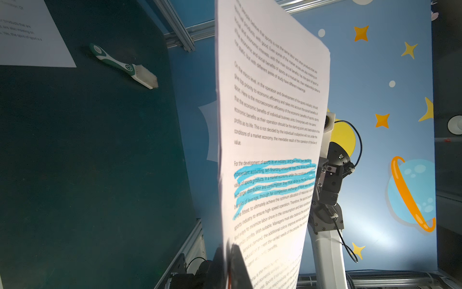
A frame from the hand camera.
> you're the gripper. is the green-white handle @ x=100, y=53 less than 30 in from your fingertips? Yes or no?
yes
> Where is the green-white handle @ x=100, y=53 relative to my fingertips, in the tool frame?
left: 9.4 in, up: 4.5 in and forward: 11.4 in
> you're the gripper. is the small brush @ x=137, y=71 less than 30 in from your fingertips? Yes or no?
yes
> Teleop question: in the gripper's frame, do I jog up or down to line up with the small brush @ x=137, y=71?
up
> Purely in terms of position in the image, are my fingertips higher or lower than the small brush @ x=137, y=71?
lower
